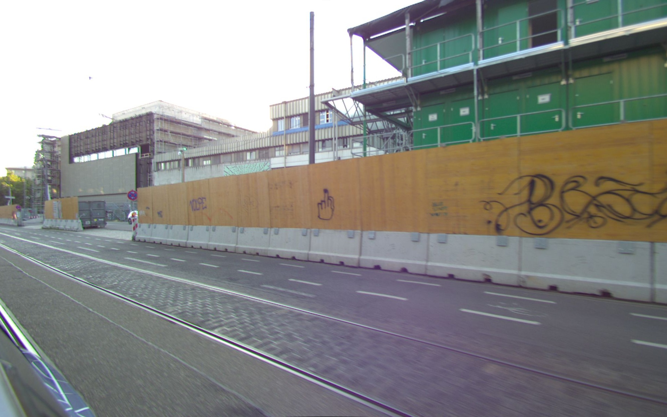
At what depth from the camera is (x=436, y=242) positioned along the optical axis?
8.24 metres

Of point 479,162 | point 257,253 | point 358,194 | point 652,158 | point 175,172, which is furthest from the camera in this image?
point 175,172

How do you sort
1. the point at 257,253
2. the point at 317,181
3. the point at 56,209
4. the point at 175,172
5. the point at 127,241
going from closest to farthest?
1. the point at 317,181
2. the point at 257,253
3. the point at 127,241
4. the point at 56,209
5. the point at 175,172

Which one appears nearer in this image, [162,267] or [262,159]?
[162,267]

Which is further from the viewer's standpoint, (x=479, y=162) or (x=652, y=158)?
(x=479, y=162)

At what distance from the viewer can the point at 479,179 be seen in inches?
299

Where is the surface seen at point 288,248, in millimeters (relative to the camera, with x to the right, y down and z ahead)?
(-1318, 1347, 11586)

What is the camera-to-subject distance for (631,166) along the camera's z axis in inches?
236

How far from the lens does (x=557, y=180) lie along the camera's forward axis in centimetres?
668

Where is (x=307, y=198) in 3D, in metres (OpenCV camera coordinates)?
(-0.67, -0.26, 11.08)

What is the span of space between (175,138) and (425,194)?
68290 millimetres

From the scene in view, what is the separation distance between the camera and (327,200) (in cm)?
1050

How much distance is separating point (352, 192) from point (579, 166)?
5242mm

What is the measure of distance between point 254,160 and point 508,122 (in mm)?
44754

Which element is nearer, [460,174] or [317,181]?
[460,174]

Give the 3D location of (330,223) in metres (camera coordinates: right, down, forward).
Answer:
(0.08, 0.47, 10.46)

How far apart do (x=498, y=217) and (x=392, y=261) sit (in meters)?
2.74

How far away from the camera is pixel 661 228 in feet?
19.0

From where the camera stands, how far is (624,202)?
6071 millimetres

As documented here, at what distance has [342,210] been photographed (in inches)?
399

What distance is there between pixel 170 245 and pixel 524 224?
15.6m

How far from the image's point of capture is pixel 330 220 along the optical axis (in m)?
10.4

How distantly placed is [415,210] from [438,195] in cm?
71
